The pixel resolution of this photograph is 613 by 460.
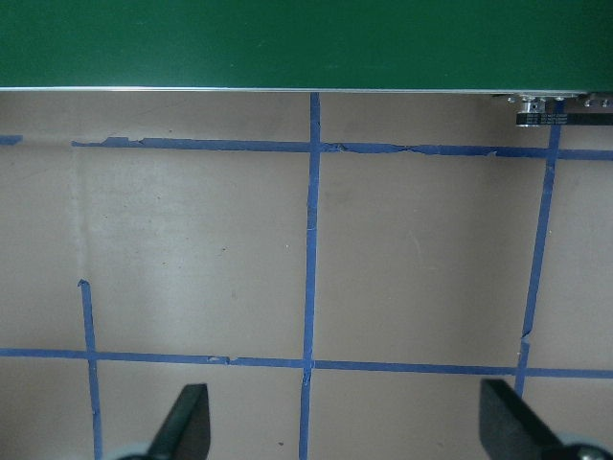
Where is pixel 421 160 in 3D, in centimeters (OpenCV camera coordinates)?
(11.5, -7.0, 45.1)

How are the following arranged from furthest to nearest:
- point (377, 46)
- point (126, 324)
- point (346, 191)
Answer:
point (126, 324)
point (346, 191)
point (377, 46)

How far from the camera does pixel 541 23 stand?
35.6cm

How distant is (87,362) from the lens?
0.511 m

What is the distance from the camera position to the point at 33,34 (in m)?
0.369

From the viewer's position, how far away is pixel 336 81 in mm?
369

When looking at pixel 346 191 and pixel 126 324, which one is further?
pixel 126 324

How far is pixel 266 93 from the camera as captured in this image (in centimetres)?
44.1

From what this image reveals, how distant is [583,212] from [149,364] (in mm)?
498

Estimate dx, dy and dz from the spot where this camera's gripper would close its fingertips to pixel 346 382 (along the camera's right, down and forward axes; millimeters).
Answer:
(31, 116, 346)

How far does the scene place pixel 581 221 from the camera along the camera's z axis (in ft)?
1.509

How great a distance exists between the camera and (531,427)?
0.114 m

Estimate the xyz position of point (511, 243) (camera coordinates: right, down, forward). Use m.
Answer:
(0.213, 0.015, 0.467)

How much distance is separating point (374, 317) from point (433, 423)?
0.147m

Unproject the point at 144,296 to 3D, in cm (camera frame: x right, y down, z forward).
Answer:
(-18.1, 7.3, 49.1)

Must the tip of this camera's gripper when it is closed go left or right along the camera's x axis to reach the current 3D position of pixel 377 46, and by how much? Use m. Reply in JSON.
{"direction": "right", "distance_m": 0.045}

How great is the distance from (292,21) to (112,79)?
15.8 cm

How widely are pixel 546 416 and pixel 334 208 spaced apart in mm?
343

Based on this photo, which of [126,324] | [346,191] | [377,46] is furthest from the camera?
[126,324]

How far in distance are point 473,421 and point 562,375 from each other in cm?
11.2

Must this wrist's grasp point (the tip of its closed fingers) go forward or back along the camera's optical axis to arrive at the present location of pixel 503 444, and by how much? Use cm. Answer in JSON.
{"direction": "back", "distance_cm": 3.3}

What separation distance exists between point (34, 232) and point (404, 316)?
0.411 meters

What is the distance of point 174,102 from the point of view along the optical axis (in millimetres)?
445

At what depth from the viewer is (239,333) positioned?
19.58 inches

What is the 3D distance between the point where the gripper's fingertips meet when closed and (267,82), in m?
0.280

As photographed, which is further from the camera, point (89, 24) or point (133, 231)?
point (133, 231)

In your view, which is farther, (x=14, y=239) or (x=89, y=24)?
(x=14, y=239)
